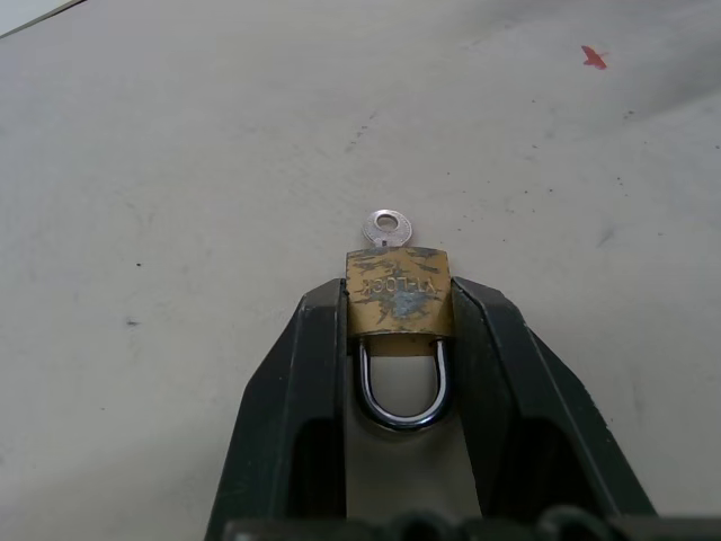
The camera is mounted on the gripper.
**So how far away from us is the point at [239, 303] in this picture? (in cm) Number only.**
10.6

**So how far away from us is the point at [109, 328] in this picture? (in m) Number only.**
0.104

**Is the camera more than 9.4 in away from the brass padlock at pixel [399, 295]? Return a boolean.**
false

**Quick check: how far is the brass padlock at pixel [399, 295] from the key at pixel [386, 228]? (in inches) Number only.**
0.8

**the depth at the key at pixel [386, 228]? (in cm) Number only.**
11.3

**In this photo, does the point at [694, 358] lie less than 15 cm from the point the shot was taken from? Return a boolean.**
true

